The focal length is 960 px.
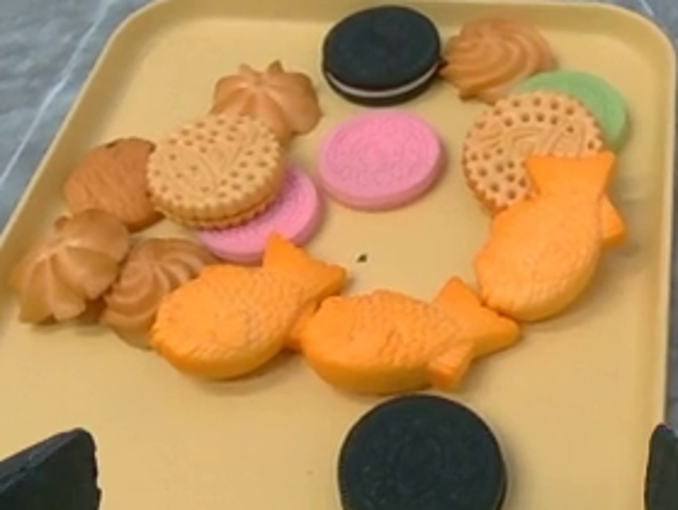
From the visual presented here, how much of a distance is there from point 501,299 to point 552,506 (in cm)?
6.4

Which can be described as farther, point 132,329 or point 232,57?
point 232,57

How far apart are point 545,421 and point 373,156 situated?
11.9cm

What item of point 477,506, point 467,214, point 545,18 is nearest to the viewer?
point 477,506

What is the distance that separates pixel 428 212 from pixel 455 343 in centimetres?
6.5

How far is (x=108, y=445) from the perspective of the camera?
0.941 ft

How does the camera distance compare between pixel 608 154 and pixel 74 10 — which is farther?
pixel 74 10

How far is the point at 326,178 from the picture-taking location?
338 millimetres

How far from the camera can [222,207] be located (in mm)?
321

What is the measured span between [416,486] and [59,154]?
0.628 ft

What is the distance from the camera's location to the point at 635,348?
0.281 meters

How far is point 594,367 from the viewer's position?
27.9cm

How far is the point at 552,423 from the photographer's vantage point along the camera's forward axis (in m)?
0.269

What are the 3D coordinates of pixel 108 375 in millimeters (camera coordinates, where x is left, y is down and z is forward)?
(72, 38, 304)

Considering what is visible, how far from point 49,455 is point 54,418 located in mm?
169

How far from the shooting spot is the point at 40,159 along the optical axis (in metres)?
0.380

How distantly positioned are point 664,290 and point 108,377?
174mm

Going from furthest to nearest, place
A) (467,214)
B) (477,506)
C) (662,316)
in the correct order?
(467,214), (662,316), (477,506)

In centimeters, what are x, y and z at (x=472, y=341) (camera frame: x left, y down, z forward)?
(-4.0, 2.6, 27.9)

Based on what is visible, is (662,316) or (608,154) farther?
(608,154)

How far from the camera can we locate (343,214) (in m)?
0.333

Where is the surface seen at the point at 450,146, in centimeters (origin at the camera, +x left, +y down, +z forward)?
(-4.1, -3.8, 34.7)

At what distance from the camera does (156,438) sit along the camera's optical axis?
28.6 centimetres
